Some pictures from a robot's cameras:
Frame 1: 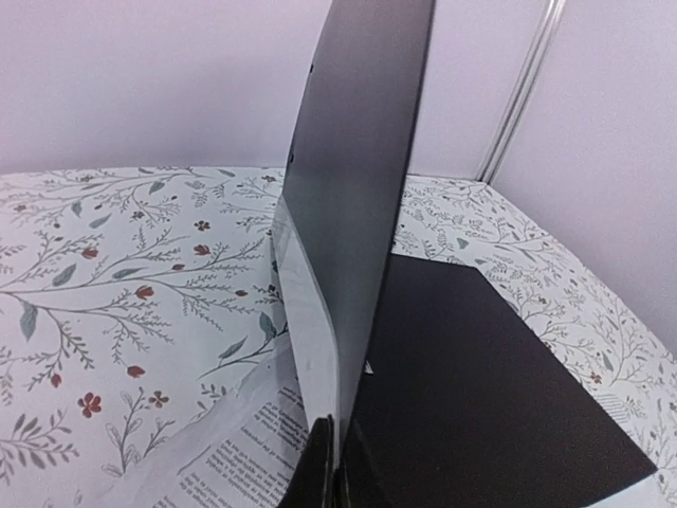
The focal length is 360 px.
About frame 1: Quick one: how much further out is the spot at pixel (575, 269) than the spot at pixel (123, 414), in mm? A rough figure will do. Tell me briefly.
Something like 343 mm.
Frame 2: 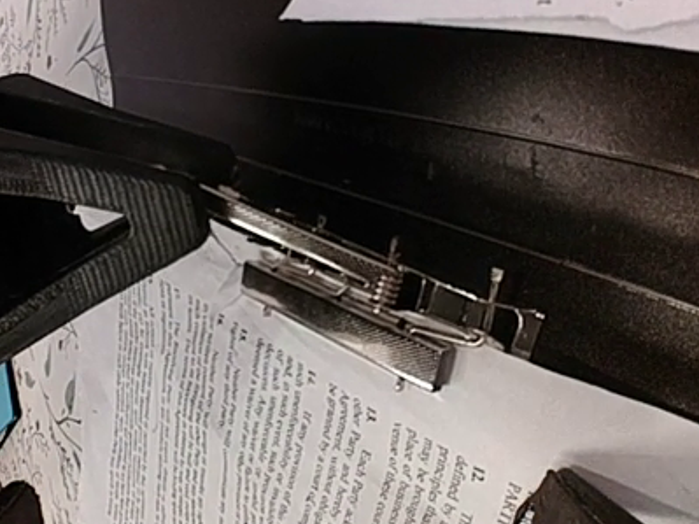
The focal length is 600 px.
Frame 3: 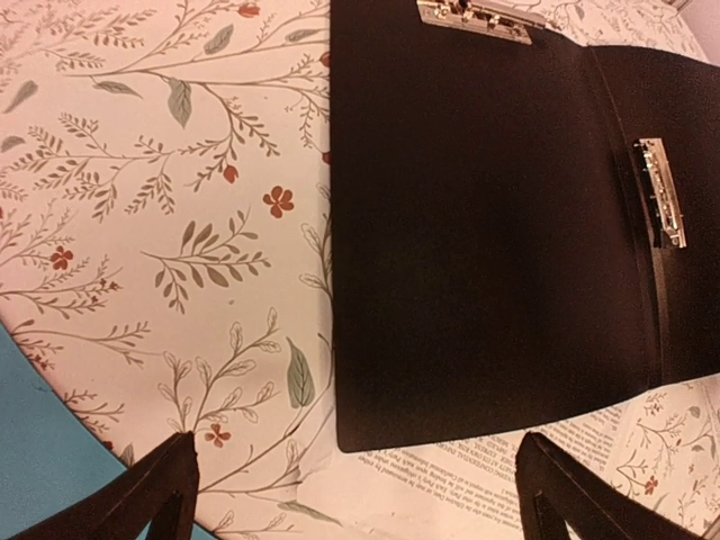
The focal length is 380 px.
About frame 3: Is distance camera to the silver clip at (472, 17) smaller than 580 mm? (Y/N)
Y
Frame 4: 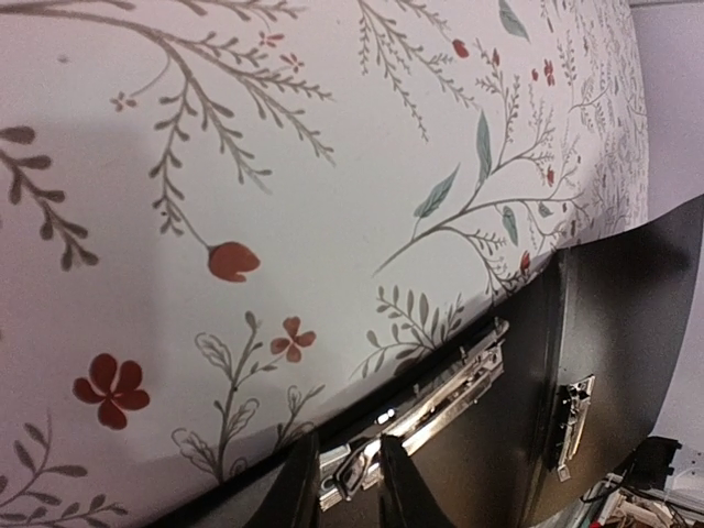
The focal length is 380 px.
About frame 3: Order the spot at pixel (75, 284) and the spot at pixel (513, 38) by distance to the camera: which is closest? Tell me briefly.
Pretty sure it's the spot at pixel (75, 284).
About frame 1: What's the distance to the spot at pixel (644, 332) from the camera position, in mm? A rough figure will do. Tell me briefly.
418 mm, roughly.
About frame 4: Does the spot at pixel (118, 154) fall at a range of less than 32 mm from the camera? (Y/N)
N
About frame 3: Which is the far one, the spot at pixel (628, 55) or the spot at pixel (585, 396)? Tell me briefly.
Farther: the spot at pixel (628, 55)
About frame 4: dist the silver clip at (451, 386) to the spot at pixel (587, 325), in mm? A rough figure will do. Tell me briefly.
It's about 158 mm.
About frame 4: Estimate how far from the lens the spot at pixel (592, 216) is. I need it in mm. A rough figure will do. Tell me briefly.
I'd say 246 mm.
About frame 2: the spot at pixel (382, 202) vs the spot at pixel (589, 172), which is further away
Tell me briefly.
That's the spot at pixel (382, 202).
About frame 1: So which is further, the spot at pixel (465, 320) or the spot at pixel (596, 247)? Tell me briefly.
The spot at pixel (596, 247) is further away.
